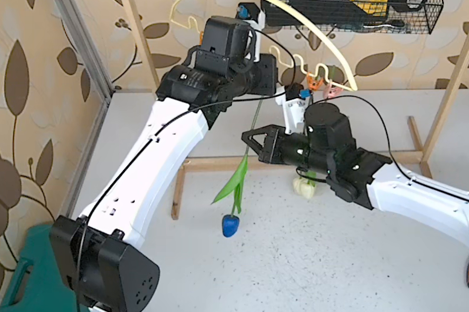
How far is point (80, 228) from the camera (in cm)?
45.9
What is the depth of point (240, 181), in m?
0.816
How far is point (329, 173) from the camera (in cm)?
67.1
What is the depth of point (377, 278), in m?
0.895
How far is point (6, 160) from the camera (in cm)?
85.3
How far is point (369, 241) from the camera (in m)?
0.948
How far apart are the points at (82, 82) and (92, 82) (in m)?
0.061
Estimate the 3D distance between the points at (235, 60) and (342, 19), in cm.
35.3
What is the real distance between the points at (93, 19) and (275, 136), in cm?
65.9
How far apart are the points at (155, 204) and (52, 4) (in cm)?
74.8
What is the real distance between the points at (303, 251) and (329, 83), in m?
0.398
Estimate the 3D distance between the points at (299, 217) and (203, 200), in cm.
22.7
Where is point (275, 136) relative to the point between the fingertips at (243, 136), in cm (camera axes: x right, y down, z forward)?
6.4, 0.1, -9.3
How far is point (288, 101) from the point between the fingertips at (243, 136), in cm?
12.0
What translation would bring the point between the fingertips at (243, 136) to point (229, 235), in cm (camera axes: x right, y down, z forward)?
-2.6, 18.9, 0.2
